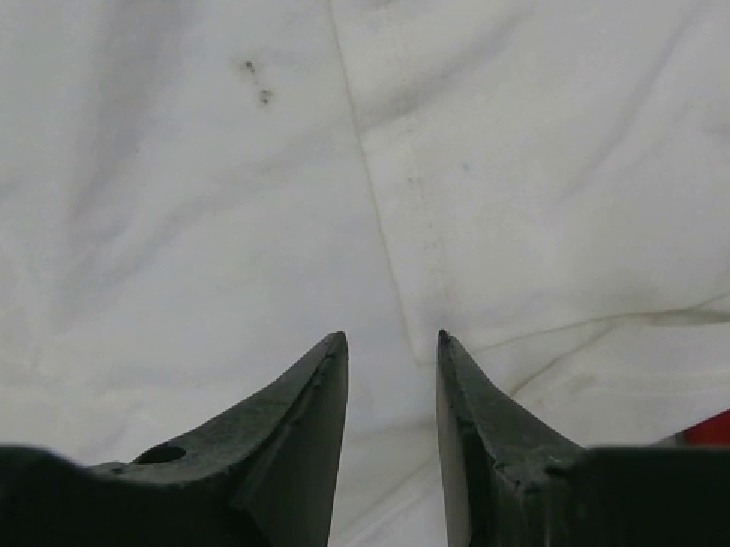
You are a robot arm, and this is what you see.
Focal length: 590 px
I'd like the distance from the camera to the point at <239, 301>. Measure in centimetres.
About 23.0 cm
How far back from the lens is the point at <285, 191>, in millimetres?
About 216 mm
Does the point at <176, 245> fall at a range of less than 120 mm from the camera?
No
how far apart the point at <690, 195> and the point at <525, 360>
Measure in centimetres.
About 8.9 cm
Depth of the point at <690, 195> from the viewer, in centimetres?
About 21.2 cm
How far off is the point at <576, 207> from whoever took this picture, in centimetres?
About 21.4 cm
